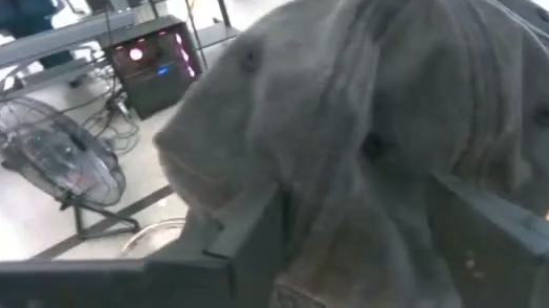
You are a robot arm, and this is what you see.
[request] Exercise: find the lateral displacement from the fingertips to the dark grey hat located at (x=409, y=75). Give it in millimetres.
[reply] Right: 16 mm
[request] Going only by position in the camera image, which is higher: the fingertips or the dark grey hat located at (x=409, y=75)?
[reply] The dark grey hat located at (x=409, y=75)
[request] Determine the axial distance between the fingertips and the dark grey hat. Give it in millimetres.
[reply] 5 mm
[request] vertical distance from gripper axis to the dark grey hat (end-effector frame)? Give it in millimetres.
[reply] Up: 34 mm
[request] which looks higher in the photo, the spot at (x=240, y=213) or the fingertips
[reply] The fingertips
